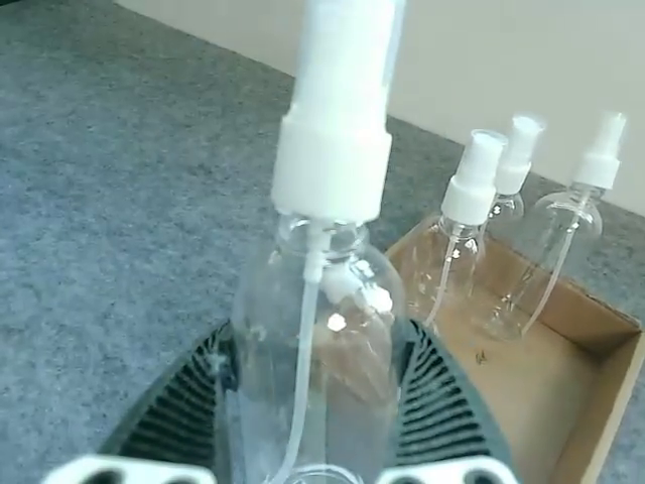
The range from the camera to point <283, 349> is 102 millimetres.
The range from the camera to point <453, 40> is 428 millimetres.
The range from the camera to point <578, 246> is 269 millimetres.
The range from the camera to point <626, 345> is 282 millimetres.
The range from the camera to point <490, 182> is 209 millimetres.
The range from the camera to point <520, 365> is 293 millimetres.
